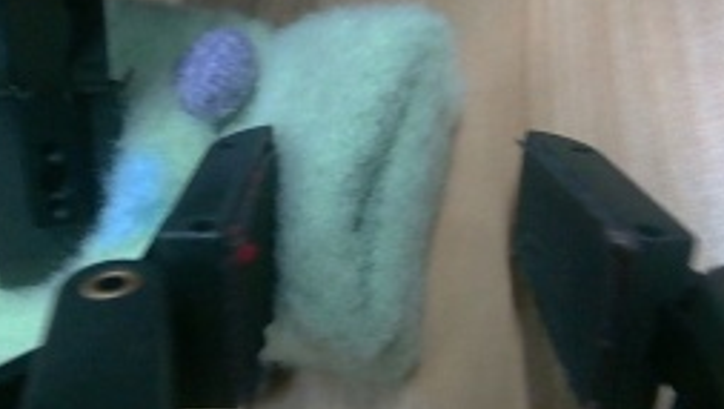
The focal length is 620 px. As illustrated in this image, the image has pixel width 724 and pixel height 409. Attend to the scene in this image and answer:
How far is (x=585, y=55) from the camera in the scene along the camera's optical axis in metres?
0.123

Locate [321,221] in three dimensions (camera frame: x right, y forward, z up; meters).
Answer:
(-0.006, 0.091, -0.002)

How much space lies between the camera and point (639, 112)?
11.4 centimetres

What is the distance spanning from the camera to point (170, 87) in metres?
0.102

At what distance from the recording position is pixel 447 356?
0.111m

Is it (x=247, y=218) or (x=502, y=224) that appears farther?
(x=502, y=224)

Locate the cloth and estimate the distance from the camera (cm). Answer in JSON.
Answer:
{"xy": [362, 187], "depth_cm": 9.1}

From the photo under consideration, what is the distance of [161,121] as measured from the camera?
0.100 metres

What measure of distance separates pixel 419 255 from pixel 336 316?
0.016 metres

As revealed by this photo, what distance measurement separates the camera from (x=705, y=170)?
10.6 centimetres

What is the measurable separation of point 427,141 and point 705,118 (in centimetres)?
5.2

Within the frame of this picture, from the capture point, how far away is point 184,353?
0.237 feet

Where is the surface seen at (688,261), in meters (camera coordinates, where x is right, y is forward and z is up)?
(0.035, 0.068, -0.006)

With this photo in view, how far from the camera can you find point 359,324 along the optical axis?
9.0 centimetres

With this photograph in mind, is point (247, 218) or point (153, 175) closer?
point (247, 218)

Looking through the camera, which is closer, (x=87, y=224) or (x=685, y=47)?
(x=87, y=224)

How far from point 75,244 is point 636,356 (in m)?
0.080

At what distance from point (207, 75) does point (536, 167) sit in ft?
0.171
